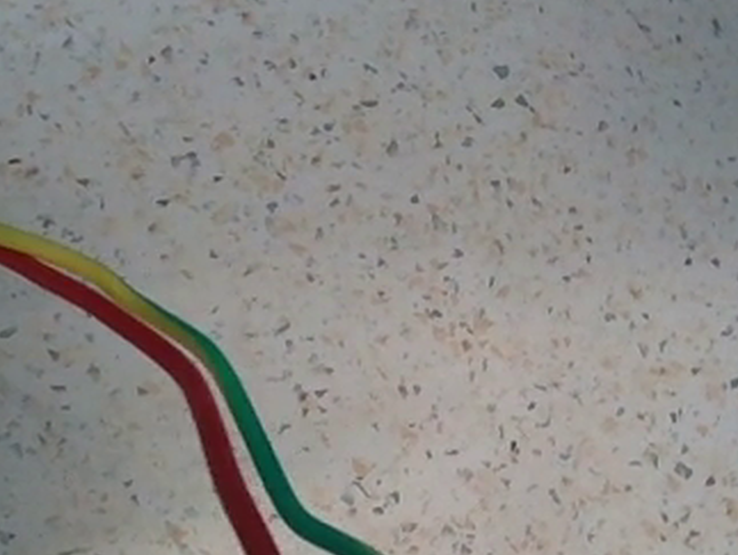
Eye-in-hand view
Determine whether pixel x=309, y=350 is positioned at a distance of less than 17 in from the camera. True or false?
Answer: True
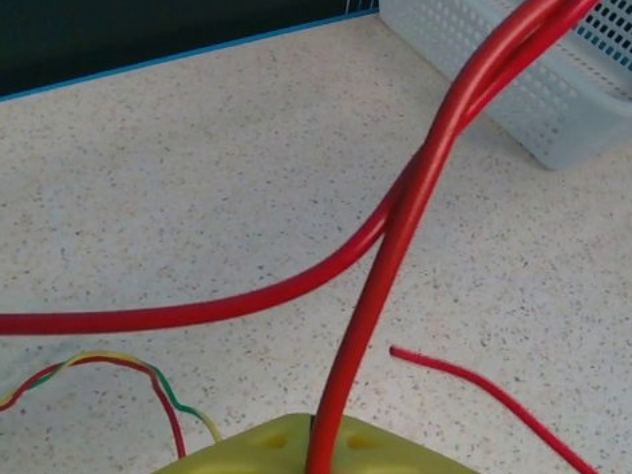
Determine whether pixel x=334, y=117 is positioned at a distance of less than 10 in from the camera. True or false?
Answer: False
